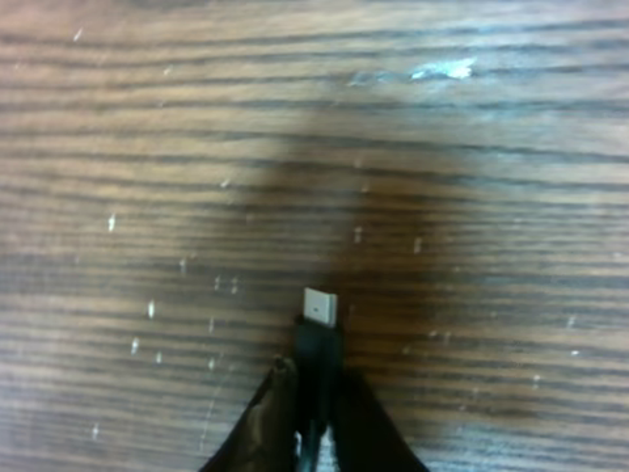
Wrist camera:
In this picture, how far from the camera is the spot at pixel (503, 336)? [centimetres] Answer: 9.0 centimetres
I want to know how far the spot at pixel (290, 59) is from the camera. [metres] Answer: 0.090 metres
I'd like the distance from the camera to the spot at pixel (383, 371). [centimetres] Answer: 9.5 centimetres
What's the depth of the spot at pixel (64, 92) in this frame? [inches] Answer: 4.0 inches
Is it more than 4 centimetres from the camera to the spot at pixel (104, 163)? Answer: yep
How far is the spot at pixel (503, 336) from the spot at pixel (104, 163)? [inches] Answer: 3.9 inches
